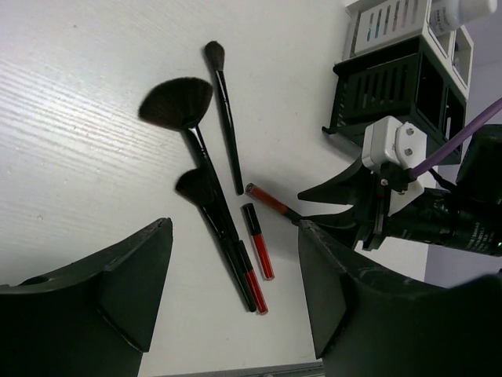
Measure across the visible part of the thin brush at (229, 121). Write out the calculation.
Physical span ~ 14.9 cm
Endpoints: (212, 41), (241, 173)
Span in pixels = sqrt((241 - 212)**2 + (173 - 41)**2) = 135 px
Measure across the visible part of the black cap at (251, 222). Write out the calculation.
Physical span ~ 3.8 cm
Endpoints: (247, 204), (255, 234)
Span in pixels = sqrt((255 - 247)**2 + (234 - 204)**2) = 31 px
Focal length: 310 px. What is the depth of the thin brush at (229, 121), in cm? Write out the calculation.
Depth = focal length * physical span / span in pixels = 310 * 14.9 / 135 = 34.2 cm
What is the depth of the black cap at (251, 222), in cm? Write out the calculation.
Depth = focal length * physical span / span in pixels = 310 * 3.8 / 31 = 38.0 cm
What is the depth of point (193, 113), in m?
0.315
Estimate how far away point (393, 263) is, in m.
0.614
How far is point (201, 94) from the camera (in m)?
0.317
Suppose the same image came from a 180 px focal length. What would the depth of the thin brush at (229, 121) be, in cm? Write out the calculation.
Depth = focal length * physical span / span in pixels = 180 * 14.9 / 135 = 19.9 cm
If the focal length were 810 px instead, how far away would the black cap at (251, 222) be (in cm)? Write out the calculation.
Depth = focal length * physical span / span in pixels = 810 * 3.8 / 31 = 99.3 cm
